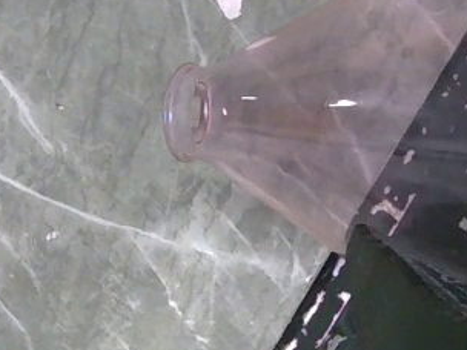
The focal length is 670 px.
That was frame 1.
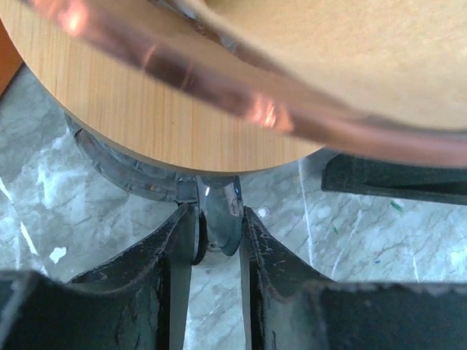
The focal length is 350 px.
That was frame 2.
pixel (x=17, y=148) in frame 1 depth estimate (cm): 23.3
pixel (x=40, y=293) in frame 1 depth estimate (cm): 24.1
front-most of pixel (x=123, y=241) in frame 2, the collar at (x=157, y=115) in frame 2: collar at (x=157, y=115) in frame 2
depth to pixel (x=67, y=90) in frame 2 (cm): 8.5
